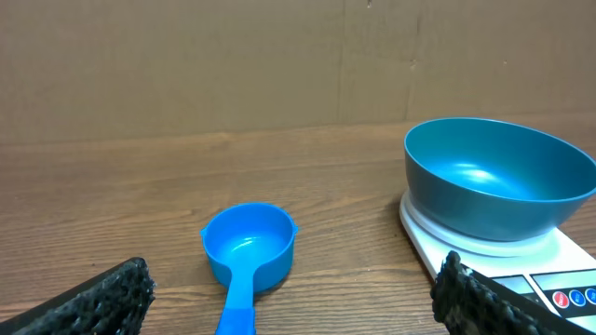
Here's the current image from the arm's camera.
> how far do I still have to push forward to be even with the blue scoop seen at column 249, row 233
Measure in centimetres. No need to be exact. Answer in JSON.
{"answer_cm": 19}
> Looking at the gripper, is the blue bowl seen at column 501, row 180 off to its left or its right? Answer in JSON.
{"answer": "right"}
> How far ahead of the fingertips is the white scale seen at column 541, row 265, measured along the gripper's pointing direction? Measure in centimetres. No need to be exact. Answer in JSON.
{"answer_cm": 14}
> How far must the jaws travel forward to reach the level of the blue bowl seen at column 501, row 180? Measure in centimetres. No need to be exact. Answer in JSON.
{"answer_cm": 24}
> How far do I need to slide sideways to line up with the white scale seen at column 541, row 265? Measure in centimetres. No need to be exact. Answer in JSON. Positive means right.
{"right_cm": 23}
